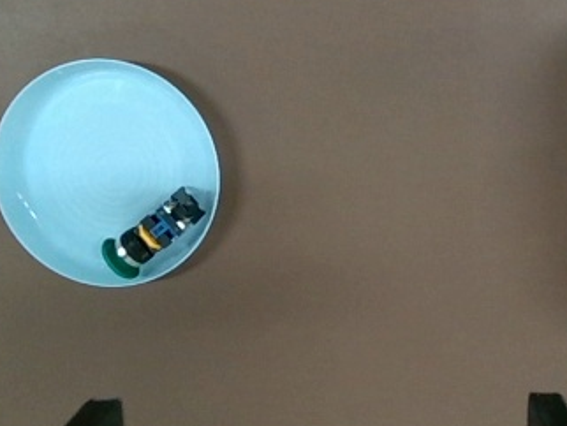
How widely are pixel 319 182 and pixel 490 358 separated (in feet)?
0.673

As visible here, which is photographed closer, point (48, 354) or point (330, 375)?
point (330, 375)

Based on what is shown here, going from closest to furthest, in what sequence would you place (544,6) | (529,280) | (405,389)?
(544,6) < (529,280) < (405,389)

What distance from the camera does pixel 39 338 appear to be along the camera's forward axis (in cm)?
62.9

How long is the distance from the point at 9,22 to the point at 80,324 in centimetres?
25.8

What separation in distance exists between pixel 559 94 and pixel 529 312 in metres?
0.181

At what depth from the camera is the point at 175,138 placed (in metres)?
0.562

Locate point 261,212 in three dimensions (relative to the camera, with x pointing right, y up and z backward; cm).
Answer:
(-1.6, 0.1, -56.8)

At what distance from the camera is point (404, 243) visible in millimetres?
554

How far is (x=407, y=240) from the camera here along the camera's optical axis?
0.553 meters

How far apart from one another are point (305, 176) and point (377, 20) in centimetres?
13.7

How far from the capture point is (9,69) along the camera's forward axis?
1.886 feet

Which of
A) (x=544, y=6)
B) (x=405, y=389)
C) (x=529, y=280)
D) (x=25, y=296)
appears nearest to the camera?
(x=544, y=6)

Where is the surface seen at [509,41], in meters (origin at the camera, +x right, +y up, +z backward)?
(0.175, 0.132, -0.501)

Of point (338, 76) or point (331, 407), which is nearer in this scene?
point (338, 76)

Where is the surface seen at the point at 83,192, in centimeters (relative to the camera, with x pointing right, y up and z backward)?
(-16.2, 1.8, -58.8)

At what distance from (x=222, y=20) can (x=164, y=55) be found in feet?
0.180

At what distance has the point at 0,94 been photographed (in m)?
0.581

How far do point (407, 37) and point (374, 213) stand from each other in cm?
14.3

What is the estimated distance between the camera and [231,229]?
1.889 feet

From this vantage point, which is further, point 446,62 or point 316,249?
point 316,249

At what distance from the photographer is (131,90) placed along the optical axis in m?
0.558

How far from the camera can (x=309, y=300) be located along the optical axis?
1.900 feet
